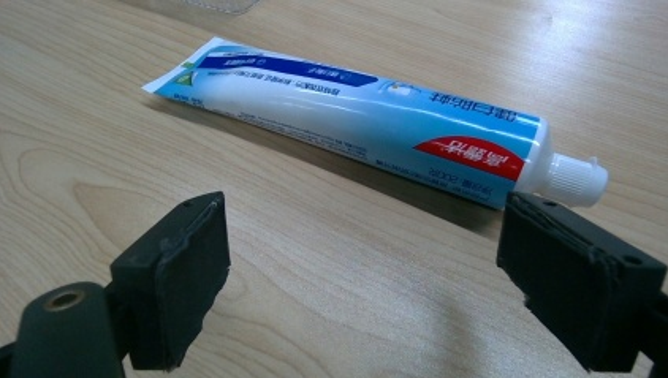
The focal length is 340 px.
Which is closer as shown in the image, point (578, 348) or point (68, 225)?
point (578, 348)

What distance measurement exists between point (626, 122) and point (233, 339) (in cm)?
20.8

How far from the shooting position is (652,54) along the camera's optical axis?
205 millimetres

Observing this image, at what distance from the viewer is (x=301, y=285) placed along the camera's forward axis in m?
0.128

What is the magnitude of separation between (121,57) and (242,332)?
201 mm

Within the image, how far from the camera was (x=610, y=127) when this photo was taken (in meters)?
0.171

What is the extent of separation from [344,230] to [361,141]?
0.122 feet

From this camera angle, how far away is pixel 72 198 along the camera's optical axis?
6.08 inches

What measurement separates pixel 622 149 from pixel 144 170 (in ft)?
0.748

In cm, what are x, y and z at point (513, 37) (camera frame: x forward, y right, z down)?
(22.1, 11.6, -9.8)

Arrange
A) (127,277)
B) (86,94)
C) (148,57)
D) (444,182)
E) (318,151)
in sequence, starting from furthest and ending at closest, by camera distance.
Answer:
(148,57) > (86,94) > (318,151) > (444,182) > (127,277)

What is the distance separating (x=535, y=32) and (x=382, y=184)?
0.164m

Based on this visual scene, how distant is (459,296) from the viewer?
124mm

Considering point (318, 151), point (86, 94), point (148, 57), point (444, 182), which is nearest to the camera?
point (444, 182)

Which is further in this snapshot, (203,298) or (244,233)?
(244,233)

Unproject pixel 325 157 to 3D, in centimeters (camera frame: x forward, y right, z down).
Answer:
(16.4, -0.4, -1.5)

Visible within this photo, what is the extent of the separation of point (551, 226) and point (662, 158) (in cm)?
13.4

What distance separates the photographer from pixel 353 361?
0.112 m

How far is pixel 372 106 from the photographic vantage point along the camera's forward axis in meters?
0.138

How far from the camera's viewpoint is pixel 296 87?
0.151m

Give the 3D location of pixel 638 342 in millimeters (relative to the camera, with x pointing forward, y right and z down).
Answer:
(63, 56, 28)

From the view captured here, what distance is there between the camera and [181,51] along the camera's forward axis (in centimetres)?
22.3
